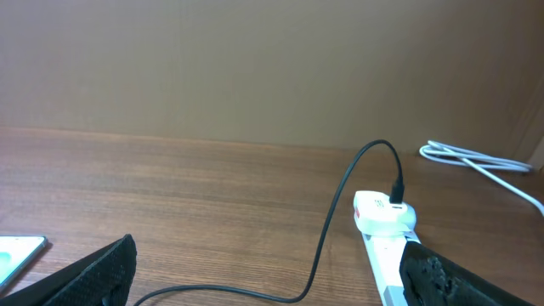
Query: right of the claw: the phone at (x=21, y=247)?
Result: No
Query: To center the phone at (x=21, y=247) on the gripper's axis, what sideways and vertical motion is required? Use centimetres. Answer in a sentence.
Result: It's 28.8 centimeters left and 16.1 centimeters down in the gripper's frame.
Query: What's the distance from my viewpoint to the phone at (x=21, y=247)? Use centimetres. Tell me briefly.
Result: Maybe 31.6 centimeters.
